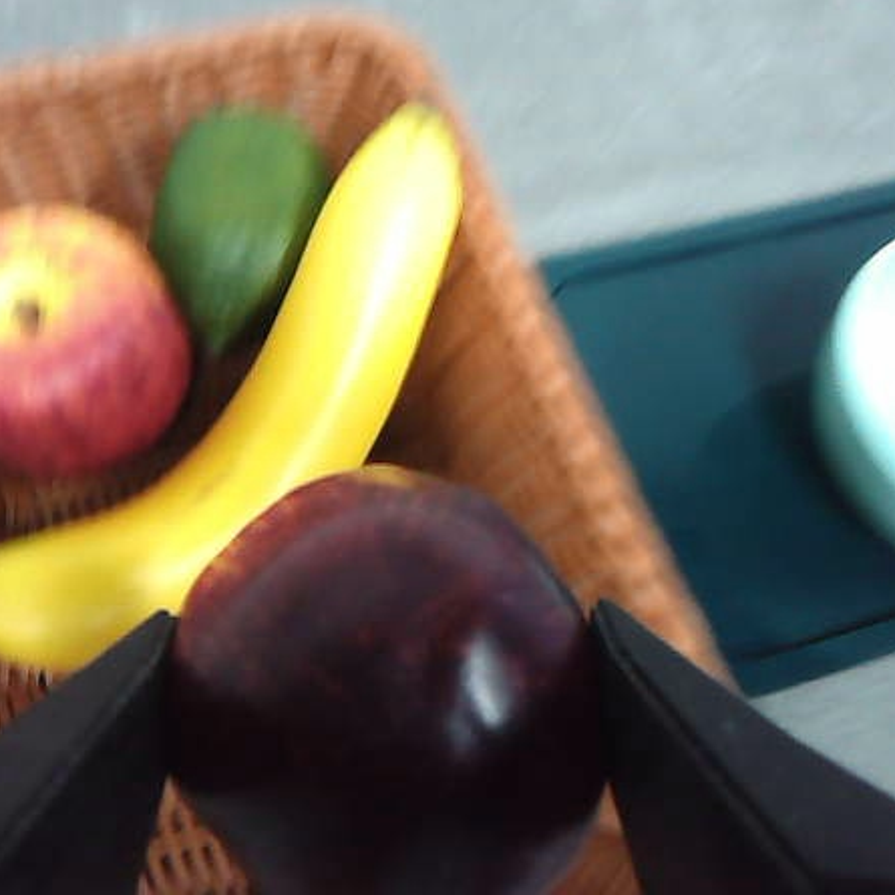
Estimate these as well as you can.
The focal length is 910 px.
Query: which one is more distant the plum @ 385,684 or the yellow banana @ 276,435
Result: yellow banana
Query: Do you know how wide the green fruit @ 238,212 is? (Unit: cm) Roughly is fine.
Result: 5
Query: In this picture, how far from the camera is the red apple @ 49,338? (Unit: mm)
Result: 241
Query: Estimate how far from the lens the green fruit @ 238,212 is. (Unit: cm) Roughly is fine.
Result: 27
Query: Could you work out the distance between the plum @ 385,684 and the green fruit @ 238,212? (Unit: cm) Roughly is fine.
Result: 20
